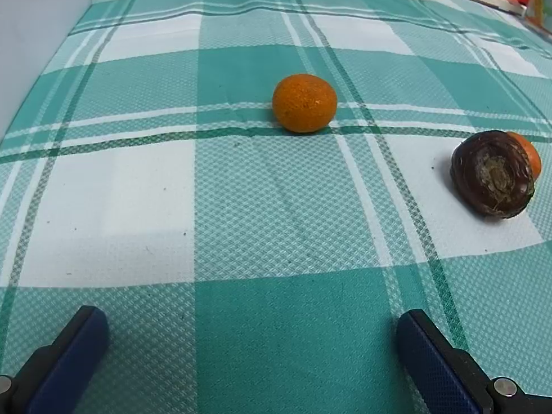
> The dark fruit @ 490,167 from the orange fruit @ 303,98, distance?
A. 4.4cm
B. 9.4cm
B. 9.4cm
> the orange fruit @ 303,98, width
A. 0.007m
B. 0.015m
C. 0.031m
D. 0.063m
C. 0.031m
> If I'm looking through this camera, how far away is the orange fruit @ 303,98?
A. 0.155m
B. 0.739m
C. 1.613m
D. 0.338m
A. 0.155m
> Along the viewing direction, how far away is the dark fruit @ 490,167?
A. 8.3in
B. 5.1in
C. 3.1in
B. 5.1in
